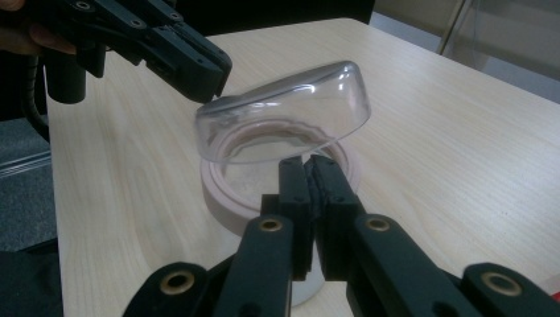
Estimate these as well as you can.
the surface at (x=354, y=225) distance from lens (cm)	7.0
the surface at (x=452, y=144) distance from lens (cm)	31.5
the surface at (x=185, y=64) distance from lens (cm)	15.0
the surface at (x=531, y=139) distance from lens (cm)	33.2
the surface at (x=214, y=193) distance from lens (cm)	12.4
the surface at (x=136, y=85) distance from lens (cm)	37.4
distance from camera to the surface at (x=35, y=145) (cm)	121.8
